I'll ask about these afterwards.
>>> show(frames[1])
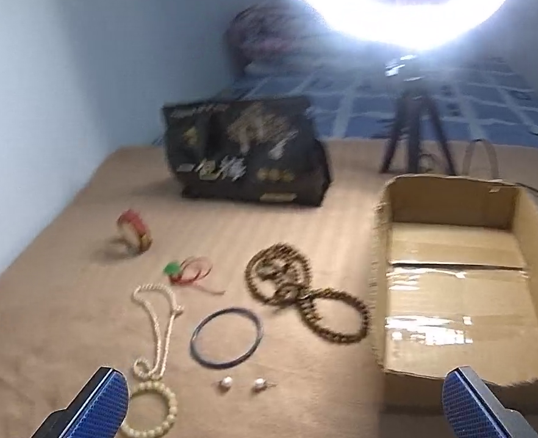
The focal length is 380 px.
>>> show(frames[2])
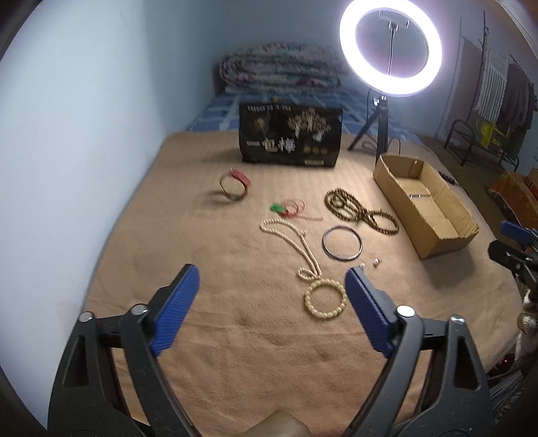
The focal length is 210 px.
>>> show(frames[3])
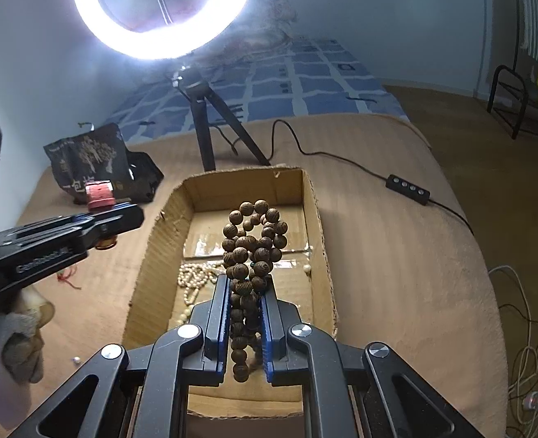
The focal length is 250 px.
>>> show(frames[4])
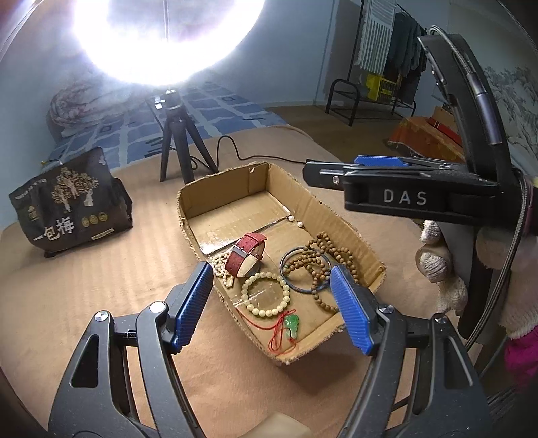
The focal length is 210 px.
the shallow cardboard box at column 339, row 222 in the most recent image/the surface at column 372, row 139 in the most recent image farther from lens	surface at column 372, row 139 in the most recent image
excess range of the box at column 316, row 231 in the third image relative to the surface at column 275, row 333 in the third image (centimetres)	16.8
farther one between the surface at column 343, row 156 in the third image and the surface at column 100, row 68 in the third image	surface at column 100, row 68 in the third image
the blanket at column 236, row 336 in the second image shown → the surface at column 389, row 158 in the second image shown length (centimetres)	48.6
